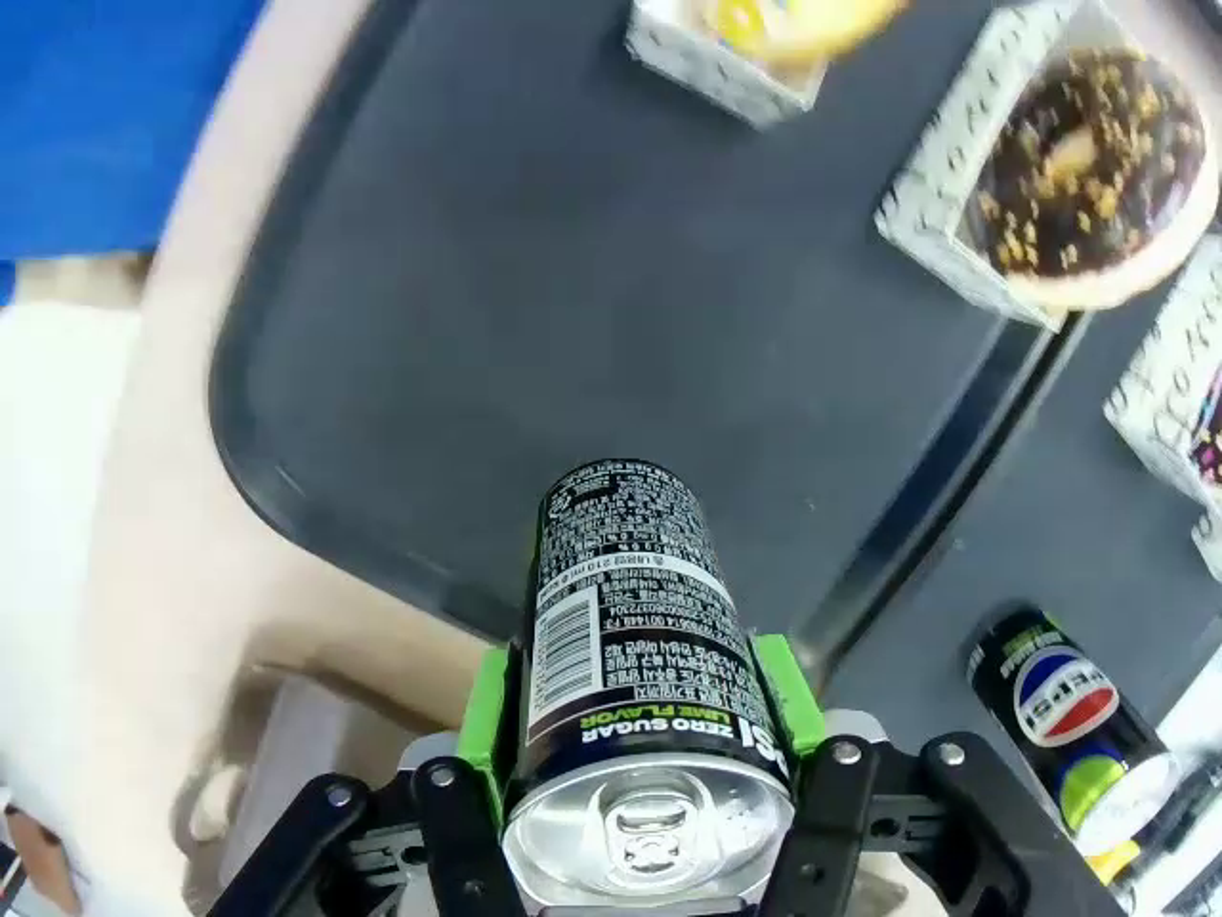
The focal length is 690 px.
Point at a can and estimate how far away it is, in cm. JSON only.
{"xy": [646, 797], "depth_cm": 9.5}
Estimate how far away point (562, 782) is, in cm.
9.3
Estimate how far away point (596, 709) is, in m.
0.102
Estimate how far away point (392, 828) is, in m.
0.091
